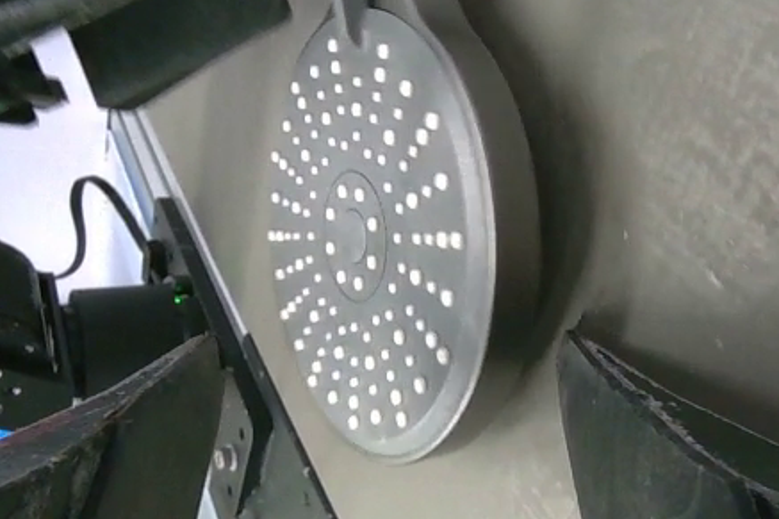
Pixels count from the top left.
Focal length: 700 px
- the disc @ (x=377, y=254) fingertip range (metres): 0.03
